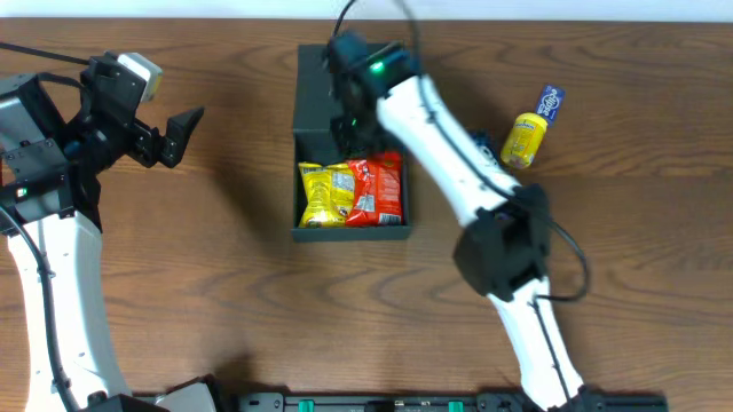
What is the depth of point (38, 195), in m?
0.476
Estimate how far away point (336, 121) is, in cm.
76.5
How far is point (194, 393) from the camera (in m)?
0.644
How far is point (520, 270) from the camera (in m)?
0.576
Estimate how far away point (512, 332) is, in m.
0.636
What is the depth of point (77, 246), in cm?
45.8
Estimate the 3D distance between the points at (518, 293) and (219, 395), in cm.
41.1
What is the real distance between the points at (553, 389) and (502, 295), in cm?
17.3
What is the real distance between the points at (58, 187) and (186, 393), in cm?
30.0
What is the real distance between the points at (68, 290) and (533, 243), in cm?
45.4
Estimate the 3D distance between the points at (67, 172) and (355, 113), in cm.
36.2
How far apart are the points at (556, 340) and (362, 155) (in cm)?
36.1
